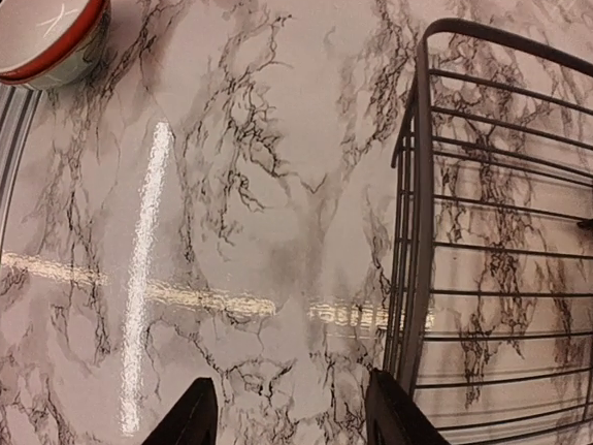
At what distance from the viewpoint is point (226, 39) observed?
10.39 inches

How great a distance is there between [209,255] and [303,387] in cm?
10.8

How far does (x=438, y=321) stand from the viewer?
22.6cm

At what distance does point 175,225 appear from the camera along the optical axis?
0.235 m

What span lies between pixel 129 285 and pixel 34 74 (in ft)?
0.554

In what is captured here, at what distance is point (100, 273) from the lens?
0.748 feet

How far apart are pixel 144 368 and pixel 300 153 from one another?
186 millimetres

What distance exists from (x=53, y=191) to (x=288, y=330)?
21.2 cm

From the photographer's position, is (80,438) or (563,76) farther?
(563,76)

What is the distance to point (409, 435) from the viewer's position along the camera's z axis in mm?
63

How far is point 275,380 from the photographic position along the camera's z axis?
8.57 inches

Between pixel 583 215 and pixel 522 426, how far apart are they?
0.600ft

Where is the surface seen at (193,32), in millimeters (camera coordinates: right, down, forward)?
(-87, -162, 265)

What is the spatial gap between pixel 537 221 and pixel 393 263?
0.130 meters

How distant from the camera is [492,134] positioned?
25.2 cm

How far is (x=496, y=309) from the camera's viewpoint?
0.227m

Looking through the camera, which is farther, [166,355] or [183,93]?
[183,93]

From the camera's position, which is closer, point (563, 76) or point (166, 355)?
point (166, 355)

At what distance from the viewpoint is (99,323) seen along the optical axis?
22.1 cm

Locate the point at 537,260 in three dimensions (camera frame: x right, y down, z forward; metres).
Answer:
(0.189, 0.031, 0.234)

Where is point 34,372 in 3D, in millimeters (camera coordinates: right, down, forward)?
(-206, 121, 212)
